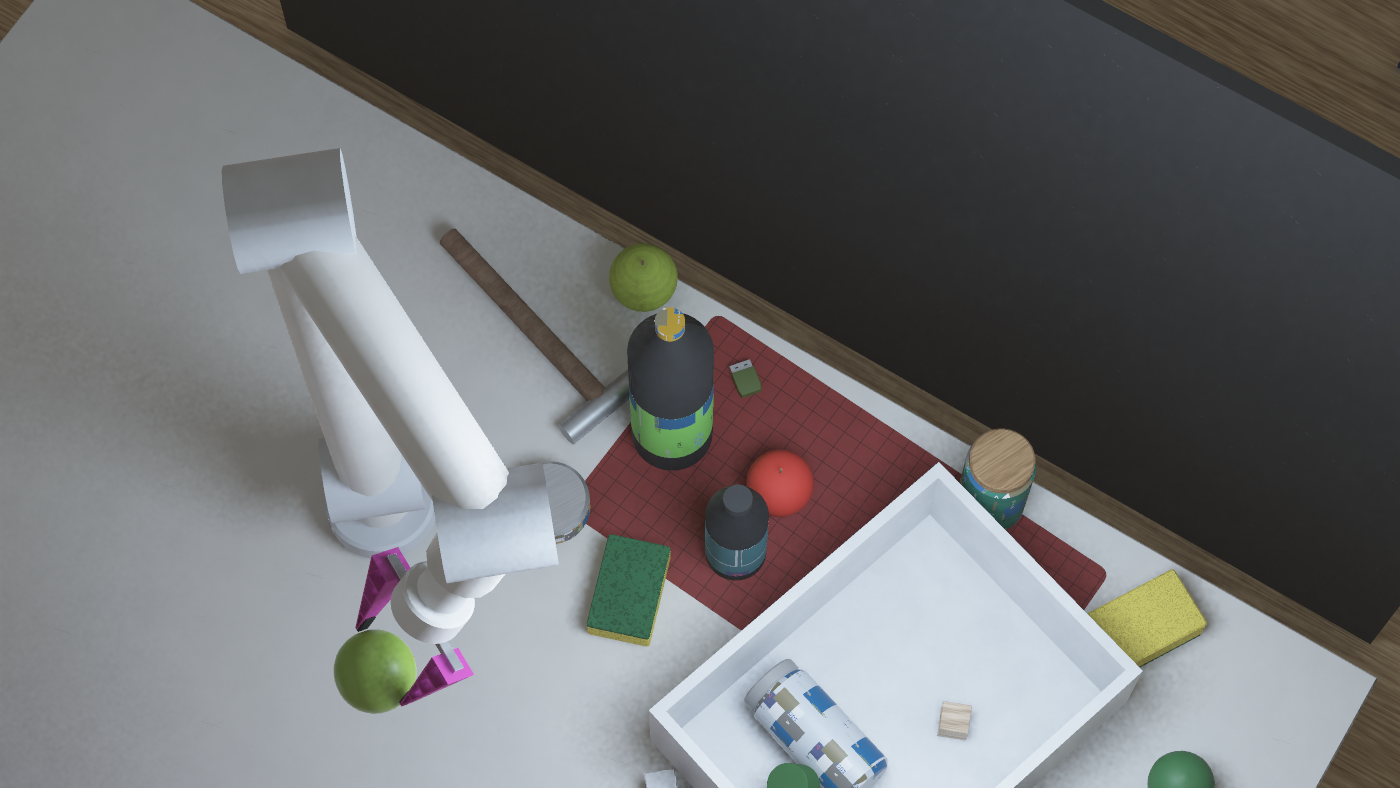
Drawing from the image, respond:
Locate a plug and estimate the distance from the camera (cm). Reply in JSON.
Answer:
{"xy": [745, 378], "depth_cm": 312.9}

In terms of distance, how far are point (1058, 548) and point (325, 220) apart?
1053 millimetres

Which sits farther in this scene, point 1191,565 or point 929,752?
point 1191,565

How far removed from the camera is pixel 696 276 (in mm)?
3905

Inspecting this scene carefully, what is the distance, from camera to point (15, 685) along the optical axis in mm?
3012

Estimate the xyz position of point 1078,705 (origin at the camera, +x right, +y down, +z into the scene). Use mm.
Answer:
(396, 326, 3003)

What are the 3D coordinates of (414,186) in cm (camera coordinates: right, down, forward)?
(-32.1, -23.3, 322.4)

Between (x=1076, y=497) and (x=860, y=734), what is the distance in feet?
3.097

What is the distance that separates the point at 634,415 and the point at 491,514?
1.943 ft

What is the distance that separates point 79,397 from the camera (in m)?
3.131

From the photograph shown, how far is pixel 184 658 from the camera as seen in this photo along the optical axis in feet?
9.918

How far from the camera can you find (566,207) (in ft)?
12.934

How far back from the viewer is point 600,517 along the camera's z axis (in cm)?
308.1

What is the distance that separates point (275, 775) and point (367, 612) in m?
0.417

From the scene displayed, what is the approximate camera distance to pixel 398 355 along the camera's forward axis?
2.389 metres

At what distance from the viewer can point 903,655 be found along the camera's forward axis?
302.2 cm

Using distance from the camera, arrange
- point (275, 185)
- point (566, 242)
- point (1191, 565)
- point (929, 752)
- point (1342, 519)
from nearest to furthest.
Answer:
1. point (275, 185)
2. point (929, 752)
3. point (566, 242)
4. point (1342, 519)
5. point (1191, 565)

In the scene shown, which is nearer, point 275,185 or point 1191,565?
point 275,185
